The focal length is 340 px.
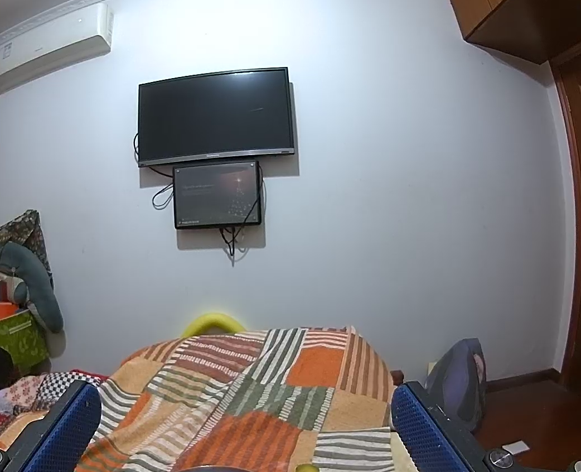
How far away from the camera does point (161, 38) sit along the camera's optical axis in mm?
1535

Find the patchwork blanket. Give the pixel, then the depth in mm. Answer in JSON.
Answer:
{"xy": [256, 400], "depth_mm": 636}

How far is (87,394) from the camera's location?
8.9cm

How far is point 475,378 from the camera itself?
1313mm

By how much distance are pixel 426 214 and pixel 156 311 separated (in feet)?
4.541

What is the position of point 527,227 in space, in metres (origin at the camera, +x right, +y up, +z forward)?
(1.336, 0.102, 1.611)

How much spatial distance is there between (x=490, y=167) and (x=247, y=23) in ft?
4.749

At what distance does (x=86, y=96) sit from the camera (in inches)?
59.87

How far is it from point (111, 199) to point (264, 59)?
1.022 metres

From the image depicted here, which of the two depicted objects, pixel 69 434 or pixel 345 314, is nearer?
pixel 69 434

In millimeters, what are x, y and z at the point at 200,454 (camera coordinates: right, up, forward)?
(-133, -337, 443)

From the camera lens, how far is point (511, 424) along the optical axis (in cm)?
126.7

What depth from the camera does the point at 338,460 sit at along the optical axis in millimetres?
440

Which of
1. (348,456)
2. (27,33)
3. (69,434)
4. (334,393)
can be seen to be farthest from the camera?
(27,33)

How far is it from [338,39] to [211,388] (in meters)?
1.674

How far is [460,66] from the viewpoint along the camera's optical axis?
5.219 feet

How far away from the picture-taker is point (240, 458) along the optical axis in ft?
1.467

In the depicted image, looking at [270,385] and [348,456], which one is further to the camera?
[270,385]
